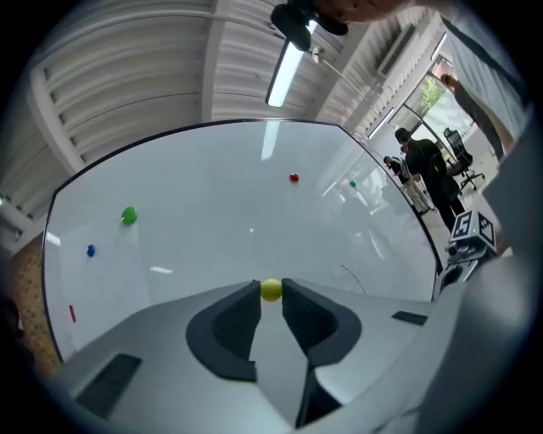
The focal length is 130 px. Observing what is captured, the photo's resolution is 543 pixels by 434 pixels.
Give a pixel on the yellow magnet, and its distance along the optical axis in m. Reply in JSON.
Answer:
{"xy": [271, 290], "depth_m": 0.107}

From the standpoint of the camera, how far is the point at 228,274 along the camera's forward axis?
168 millimetres

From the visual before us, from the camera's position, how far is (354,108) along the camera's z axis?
2503 mm

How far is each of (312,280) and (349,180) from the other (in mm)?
327

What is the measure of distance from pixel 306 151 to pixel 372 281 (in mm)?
393

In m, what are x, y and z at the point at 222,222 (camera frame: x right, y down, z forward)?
(-0.083, 0.013, 0.200)

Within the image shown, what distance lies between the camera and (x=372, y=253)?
255 millimetres

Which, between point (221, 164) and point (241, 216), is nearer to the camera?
point (241, 216)

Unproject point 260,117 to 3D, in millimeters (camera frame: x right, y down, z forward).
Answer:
(-210, -1527, 1714)

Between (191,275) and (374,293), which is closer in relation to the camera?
(191,275)

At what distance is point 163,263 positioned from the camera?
146mm

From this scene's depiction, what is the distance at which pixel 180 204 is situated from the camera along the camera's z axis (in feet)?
0.631

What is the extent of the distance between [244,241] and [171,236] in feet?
0.382

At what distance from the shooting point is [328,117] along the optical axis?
248.2 cm

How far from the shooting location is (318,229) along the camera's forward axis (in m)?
0.245

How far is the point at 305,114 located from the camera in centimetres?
213.9

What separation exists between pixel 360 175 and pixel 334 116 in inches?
132.59

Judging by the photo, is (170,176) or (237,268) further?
(170,176)
